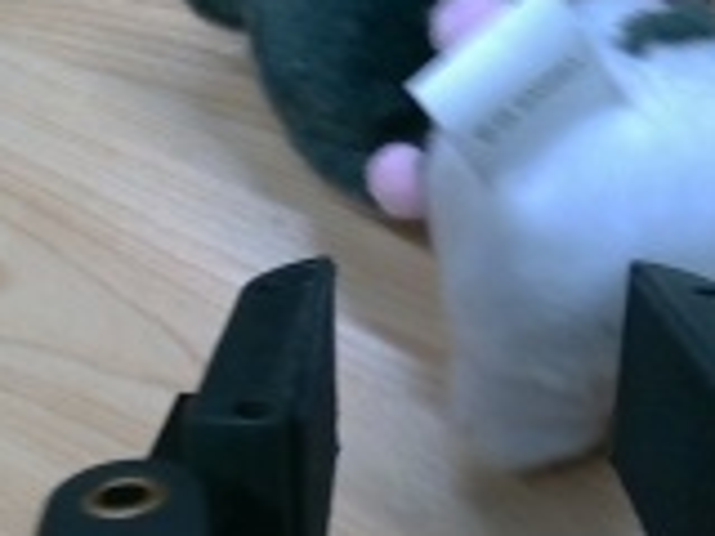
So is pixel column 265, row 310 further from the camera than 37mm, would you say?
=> yes
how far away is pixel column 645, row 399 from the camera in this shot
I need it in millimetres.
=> 88mm
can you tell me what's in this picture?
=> a blurry close-up of a soft white and dark plush toy with pink bits and a tag, lying on a light wood surface between two black gripper fingers.
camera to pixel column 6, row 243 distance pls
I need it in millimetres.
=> 178mm
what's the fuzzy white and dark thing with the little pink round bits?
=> a plush toy
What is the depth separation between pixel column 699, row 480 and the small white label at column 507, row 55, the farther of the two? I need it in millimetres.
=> 23mm
